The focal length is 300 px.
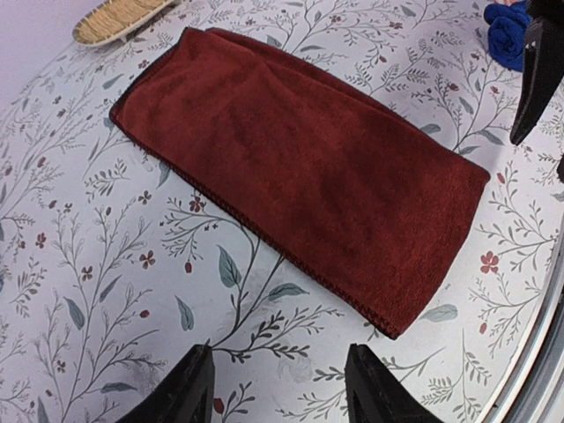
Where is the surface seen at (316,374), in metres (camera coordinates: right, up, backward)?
(0.024, -0.107, -0.170)

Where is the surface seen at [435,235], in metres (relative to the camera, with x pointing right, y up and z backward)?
(0.108, -0.020, -0.189)

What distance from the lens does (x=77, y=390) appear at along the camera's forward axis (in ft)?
0.567

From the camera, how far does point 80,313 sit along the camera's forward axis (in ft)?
0.655

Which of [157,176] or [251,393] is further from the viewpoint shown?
[157,176]

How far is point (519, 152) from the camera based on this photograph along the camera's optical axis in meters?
0.219

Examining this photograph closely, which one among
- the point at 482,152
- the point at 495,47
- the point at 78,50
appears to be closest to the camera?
the point at 482,152

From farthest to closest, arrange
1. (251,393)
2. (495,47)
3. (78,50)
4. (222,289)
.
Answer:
(78,50) > (495,47) > (222,289) > (251,393)

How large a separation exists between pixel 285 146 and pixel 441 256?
0.140 meters

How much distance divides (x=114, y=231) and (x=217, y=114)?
5.28 inches

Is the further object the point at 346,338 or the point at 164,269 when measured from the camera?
the point at 164,269

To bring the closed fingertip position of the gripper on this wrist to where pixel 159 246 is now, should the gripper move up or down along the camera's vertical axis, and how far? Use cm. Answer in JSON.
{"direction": "up", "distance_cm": 2.2}

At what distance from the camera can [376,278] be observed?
182 mm

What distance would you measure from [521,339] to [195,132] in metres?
0.311

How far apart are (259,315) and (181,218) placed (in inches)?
3.74

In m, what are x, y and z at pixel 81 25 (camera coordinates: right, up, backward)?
(-0.317, 0.292, -0.347)

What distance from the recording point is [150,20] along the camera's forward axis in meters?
0.365

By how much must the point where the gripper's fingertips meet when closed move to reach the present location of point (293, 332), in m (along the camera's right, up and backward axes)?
(0.009, -0.029, -0.090)

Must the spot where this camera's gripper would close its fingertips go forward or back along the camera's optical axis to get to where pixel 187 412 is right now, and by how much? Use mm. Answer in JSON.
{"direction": "back", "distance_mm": 24}

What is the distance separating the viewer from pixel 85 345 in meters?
0.189

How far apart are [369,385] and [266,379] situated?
122 millimetres

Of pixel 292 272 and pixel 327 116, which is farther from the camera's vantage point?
pixel 327 116

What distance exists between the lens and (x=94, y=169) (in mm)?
256

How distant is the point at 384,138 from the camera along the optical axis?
0.728ft

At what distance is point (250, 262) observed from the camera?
0.675ft

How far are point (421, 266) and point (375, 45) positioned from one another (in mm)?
243

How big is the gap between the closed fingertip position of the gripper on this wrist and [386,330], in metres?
0.100
